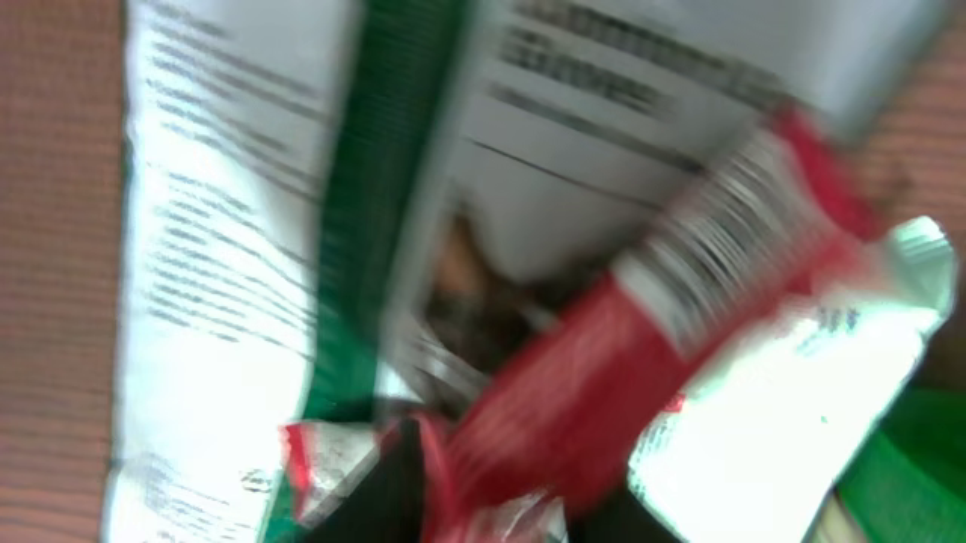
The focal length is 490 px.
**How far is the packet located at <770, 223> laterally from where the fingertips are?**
4.7 cm to the right

